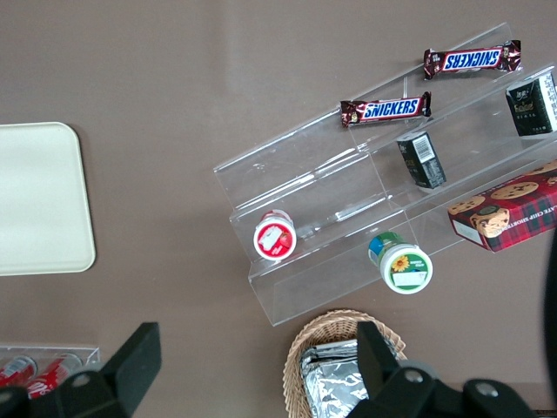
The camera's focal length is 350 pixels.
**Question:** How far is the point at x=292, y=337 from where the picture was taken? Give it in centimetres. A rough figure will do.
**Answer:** 61 cm

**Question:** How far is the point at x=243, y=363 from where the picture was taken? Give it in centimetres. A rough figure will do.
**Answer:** 62 cm

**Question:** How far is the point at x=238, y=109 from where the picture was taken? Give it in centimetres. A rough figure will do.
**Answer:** 55 cm

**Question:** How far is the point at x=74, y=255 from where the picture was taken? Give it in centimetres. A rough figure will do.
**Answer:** 59 cm

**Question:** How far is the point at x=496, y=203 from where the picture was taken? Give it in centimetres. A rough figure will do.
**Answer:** 39 cm

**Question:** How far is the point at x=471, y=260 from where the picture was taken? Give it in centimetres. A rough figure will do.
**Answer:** 58 cm

